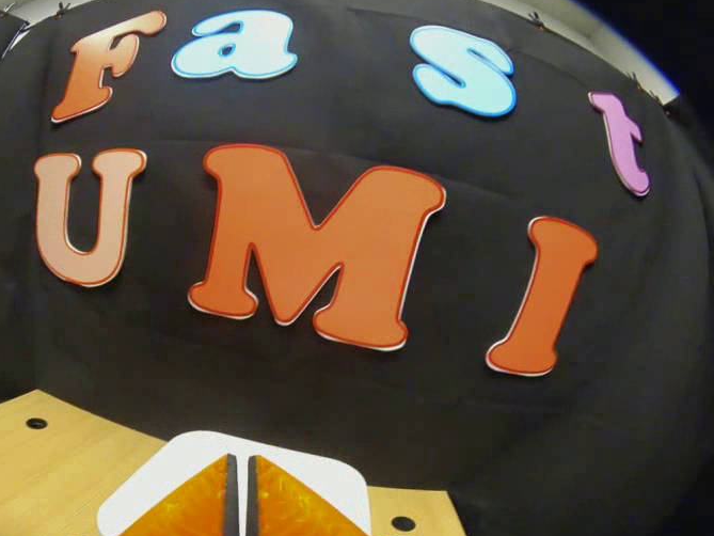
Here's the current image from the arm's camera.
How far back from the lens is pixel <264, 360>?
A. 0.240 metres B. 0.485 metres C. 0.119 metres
B. 0.485 metres
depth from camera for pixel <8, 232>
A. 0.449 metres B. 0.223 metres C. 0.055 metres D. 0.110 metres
A. 0.449 metres
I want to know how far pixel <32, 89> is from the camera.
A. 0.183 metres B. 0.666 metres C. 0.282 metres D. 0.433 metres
D. 0.433 metres
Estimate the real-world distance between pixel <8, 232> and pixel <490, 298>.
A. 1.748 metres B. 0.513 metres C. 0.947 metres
C. 0.947 metres
